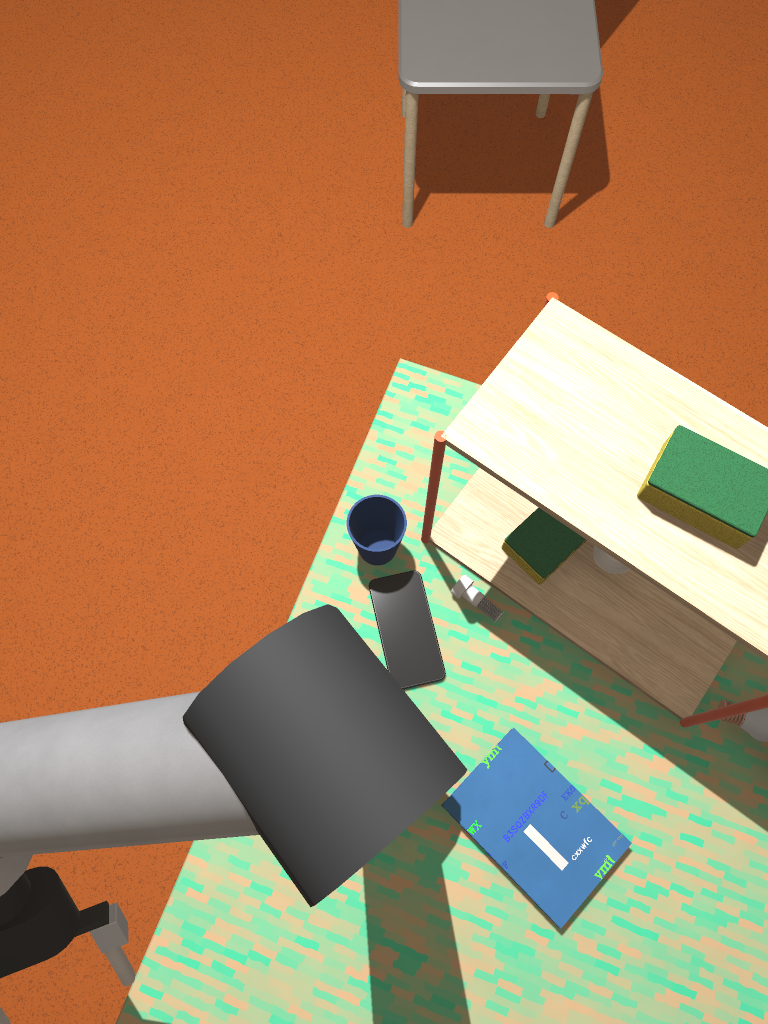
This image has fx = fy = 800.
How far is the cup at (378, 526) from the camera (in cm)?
100.9
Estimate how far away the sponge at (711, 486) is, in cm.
71.5
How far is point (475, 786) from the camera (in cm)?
95.7
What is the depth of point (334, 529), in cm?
108.8
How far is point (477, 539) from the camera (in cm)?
107.1
